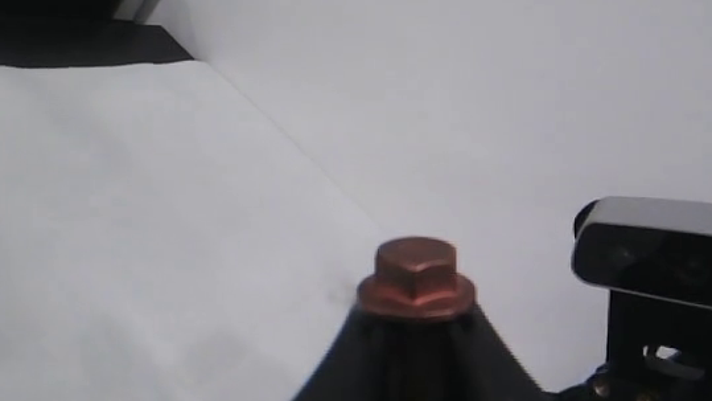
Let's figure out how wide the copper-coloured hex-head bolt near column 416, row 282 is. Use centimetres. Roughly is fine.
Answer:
2 centimetres
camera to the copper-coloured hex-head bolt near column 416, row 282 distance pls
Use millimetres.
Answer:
105 millimetres
